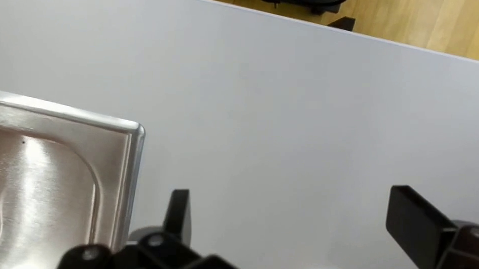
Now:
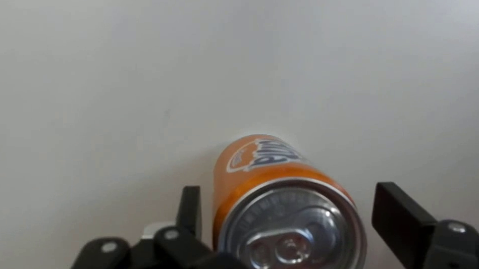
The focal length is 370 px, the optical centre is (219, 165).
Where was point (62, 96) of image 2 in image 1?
hidden
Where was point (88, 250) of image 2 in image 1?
on the gripper
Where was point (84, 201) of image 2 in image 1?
out of view
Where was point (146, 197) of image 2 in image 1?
out of view
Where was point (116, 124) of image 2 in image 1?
out of view
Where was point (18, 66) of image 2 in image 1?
hidden
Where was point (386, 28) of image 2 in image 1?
hidden
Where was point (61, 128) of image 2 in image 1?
out of view
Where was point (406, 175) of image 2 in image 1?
out of view
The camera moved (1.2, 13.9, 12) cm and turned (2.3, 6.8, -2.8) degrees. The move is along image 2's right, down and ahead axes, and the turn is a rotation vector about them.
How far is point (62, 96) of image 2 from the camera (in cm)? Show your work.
Match in image 1: hidden, so can't triangulate
Estimated depth ≈ 22.5 cm
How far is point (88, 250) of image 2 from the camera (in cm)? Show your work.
Match in image 1: it moves with the camera, so can't triangulate
Estimated depth ≈ 11.0 cm
